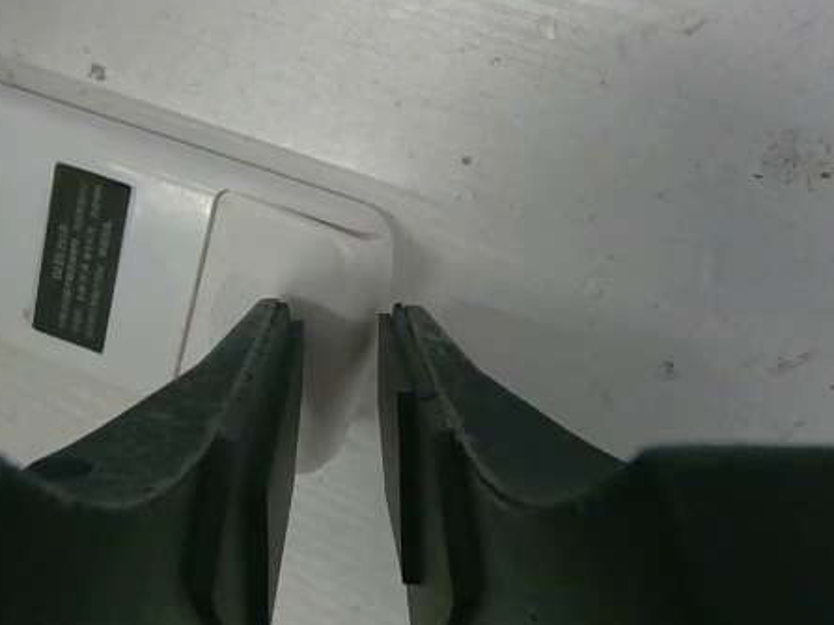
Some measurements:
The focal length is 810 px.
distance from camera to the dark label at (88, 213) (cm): 16.4
